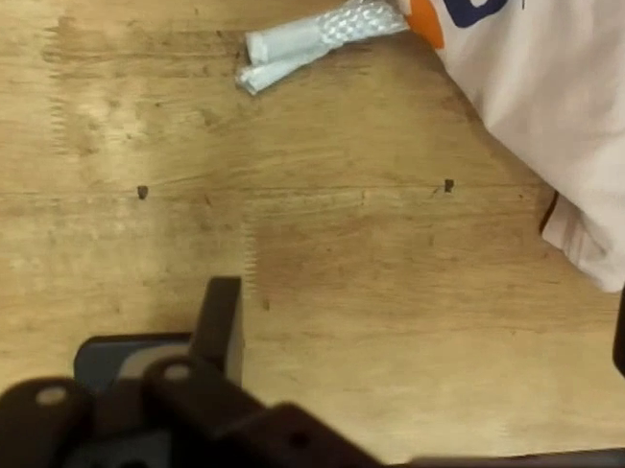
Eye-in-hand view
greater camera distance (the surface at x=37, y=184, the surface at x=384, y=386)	The surface at x=384, y=386.
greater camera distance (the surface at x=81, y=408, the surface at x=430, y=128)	The surface at x=430, y=128.
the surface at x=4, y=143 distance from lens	29.1cm.
